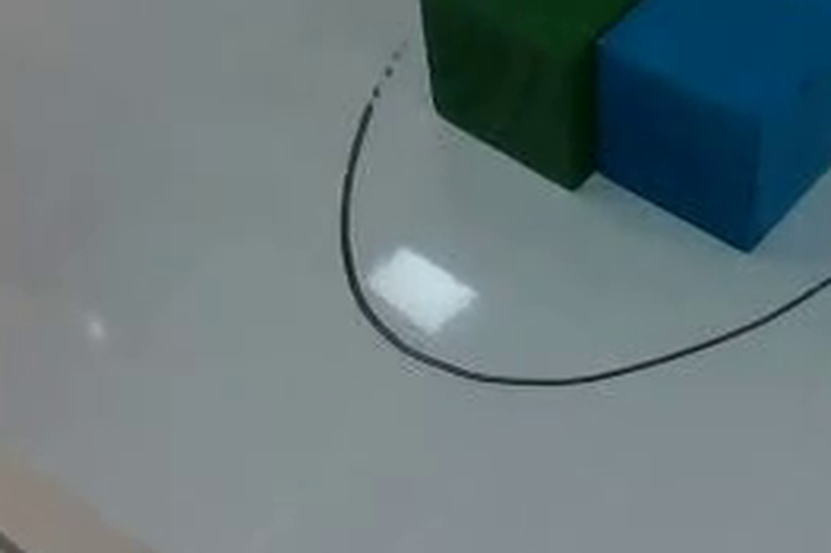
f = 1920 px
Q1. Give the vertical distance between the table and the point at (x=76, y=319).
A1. It's 0.0 centimetres up.

